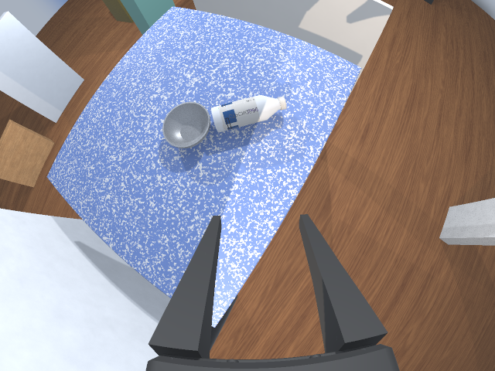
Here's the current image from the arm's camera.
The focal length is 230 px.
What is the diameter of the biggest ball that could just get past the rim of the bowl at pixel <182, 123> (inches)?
4.2in.

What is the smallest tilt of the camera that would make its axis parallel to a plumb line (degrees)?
12°.

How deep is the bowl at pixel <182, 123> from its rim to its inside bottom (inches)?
1.5in.

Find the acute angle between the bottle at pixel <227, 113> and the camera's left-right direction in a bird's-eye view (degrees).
14°.

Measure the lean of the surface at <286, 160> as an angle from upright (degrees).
90°.

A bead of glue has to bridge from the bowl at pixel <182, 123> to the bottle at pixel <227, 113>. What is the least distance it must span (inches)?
0.3in.

